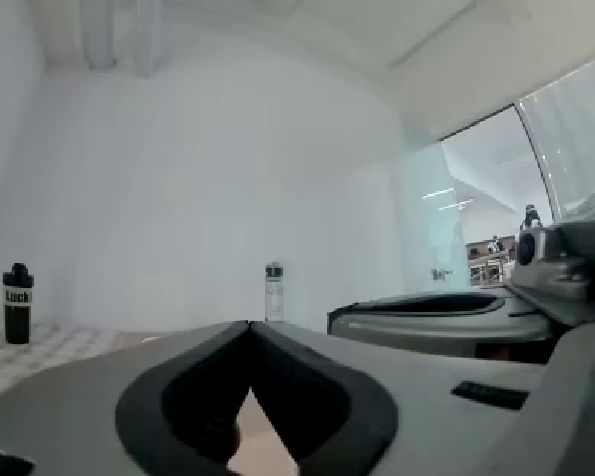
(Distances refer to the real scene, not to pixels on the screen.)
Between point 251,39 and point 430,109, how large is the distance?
210.7 centimetres

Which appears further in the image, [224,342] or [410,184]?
[410,184]

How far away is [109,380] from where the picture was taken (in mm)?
46

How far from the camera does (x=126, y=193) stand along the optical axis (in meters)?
0.702

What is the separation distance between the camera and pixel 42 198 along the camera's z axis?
20.23 inches

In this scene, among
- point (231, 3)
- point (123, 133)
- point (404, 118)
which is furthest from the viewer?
point (404, 118)

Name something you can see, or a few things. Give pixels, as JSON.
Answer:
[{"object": "black bottle", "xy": [17, 305]}, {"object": "clear bottle", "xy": [274, 291]}]

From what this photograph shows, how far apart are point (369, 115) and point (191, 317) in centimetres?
180.2

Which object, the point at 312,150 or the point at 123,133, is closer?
the point at 123,133

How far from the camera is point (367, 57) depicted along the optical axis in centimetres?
212.0

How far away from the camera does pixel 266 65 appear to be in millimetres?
1161

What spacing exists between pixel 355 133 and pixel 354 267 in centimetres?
89.9

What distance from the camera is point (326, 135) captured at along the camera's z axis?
133.1 centimetres

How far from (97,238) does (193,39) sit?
1.179 metres

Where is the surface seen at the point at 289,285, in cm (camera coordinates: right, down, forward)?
(-3.2, 21.6, 105.4)

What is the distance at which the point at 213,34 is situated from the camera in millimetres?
983

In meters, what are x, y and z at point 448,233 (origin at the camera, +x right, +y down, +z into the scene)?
(1.412, -0.006, 2.029)

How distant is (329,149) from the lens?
1.322m
